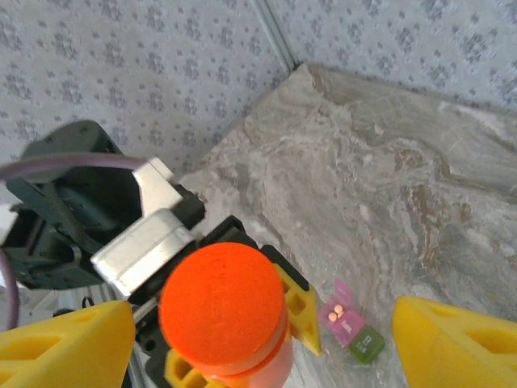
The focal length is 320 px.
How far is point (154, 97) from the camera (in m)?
0.738
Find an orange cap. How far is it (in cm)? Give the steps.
Position in the image: (223, 313)
Endpoints: (180, 353), (271, 262)
Span in the image = sqrt((271 - 180)^2 + (353 - 262)^2) = 129 px
Physical span: about 4.7 cm
Distance = focal length * physical span / span in the image = 320 * 4.7 / 129 = 11.7 cm
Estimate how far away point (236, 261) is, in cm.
13.1
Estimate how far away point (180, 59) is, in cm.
73.3
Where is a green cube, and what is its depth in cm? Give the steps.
Position in the image: (367, 345)
Endpoints: (356, 357), (377, 333)
Span in the image = sqrt((377 - 356)^2 + (357 - 333)^2) = 32 px
Physical span: about 3.9 cm
Distance = focal length * physical span / span in the image = 320 * 3.9 / 32 = 39.0 cm
